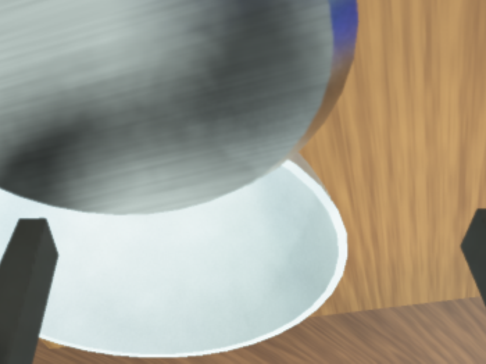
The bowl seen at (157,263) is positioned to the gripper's left.
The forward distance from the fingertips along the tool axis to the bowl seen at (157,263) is 7.9 cm.
